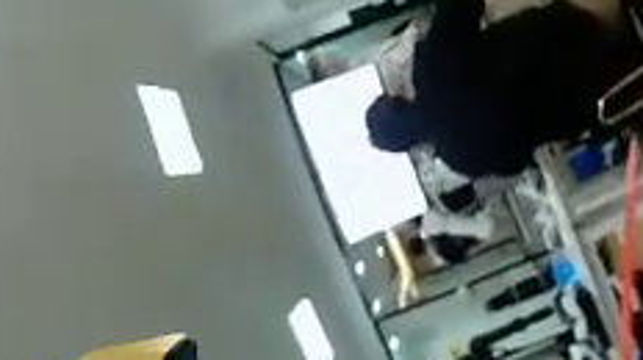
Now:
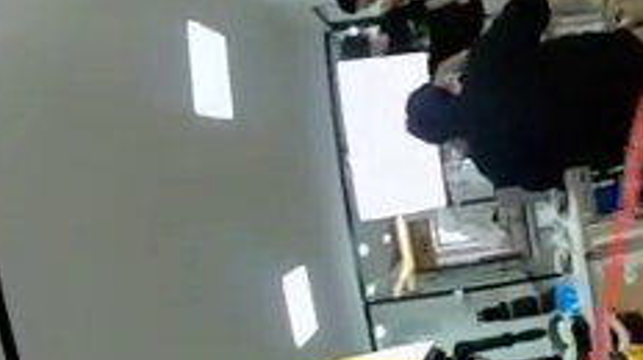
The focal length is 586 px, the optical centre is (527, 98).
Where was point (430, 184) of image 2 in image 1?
[408, 190]
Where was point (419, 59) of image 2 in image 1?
[369, 72]
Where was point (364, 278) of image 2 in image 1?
[367, 296]
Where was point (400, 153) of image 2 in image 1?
[371, 167]
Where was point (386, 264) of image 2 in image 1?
[385, 277]
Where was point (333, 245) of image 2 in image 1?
[330, 270]
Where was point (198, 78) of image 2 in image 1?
[160, 140]
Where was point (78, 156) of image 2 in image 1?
[63, 245]
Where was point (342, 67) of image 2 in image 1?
[296, 96]
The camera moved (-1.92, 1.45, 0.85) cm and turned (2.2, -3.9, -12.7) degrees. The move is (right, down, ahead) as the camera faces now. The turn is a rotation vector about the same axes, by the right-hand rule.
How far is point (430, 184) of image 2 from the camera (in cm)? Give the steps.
Match in image 1: (408, 190)
Lens distortion: small
Corrected for the turn = (408, 190) rotated by (-2.2, 3.9, 12.7) degrees = (429, 188)
Disparity in y = 188 - 184 = 4 px, too small to triangulate
Depth: about 219.9 cm
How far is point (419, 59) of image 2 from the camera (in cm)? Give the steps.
Match in image 1: (369, 72)
Lens distortion: small
Corrected for the turn = (369, 72) rotated by (-2.2, 3.9, 12.7) degrees = (418, 65)
Disparity in y = 65 - 59 = 6 px, too small to triangulate
Depth: about 219.7 cm
